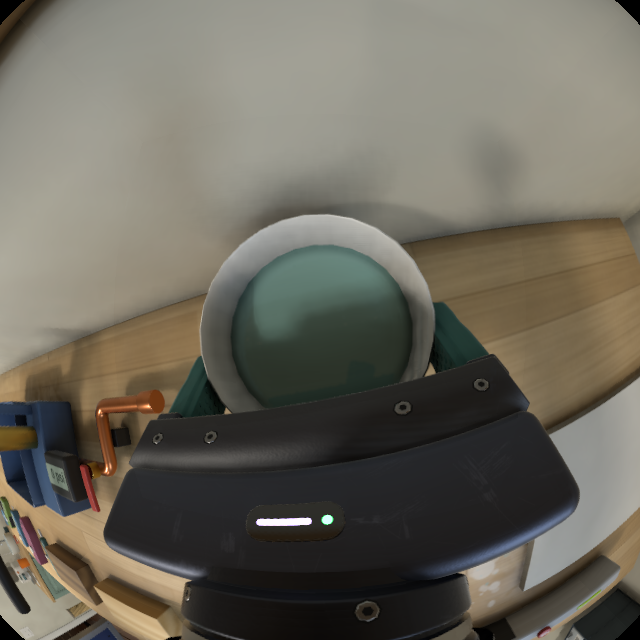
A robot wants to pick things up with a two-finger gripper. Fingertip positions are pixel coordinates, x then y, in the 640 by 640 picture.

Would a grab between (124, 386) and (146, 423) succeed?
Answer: Yes

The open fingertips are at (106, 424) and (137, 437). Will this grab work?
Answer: Yes

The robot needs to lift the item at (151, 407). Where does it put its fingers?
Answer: [[113, 384], [146, 429]]

